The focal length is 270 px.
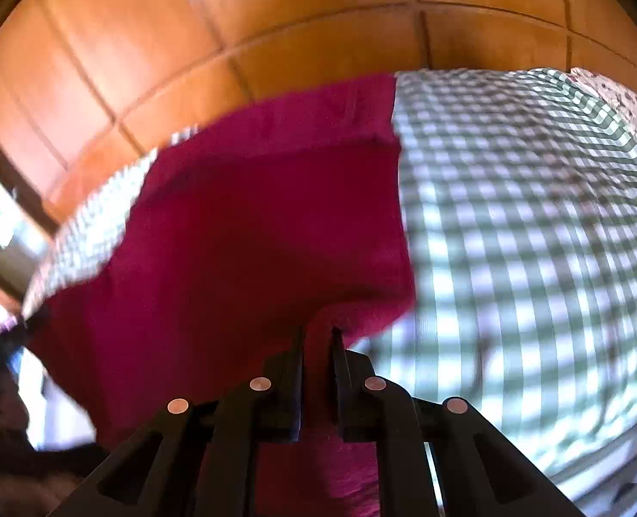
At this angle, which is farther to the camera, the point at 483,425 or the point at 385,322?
the point at 385,322

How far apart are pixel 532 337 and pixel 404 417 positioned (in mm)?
128

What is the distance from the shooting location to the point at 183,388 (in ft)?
0.564

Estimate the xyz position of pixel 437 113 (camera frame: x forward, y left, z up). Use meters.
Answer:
(0.285, -0.154, 0.188)

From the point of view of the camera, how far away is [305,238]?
21.1 cm

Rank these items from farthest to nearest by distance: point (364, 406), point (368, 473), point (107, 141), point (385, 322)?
point (107, 141), point (385, 322), point (368, 473), point (364, 406)

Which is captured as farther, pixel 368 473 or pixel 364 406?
pixel 368 473

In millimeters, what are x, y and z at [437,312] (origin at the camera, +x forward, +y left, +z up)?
(155, -75, -34)

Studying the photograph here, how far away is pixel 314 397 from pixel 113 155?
36.16 inches

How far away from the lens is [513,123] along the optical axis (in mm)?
247

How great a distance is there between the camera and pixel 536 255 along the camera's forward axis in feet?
0.488

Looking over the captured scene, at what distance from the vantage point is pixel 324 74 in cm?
46.4

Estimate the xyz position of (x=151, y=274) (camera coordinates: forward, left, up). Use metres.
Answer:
(0.256, 0.186, -0.016)

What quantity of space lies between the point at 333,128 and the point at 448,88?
222mm

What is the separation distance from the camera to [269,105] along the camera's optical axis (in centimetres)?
33.5

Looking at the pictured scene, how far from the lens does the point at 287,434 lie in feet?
0.211

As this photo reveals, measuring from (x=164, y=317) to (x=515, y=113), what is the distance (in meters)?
0.495

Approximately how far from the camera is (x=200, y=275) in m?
0.228

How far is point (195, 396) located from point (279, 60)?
583 mm

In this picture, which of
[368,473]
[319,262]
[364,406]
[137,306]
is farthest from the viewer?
[137,306]

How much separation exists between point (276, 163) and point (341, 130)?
0.081 m

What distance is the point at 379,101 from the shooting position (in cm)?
28.4

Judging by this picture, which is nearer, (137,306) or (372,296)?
(372,296)
